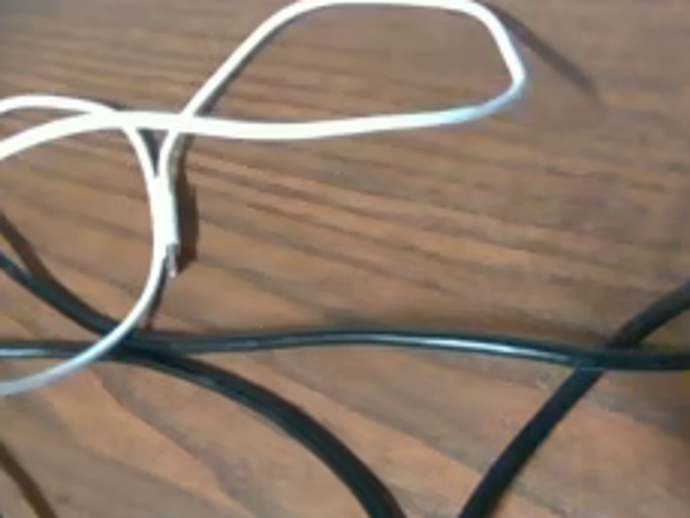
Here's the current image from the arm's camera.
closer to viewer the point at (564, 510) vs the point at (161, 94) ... the point at (564, 510)
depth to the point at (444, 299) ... 24.2 cm
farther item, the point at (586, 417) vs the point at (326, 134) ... the point at (326, 134)
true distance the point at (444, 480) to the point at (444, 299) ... 4.5 cm
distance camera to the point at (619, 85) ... 24.6 cm
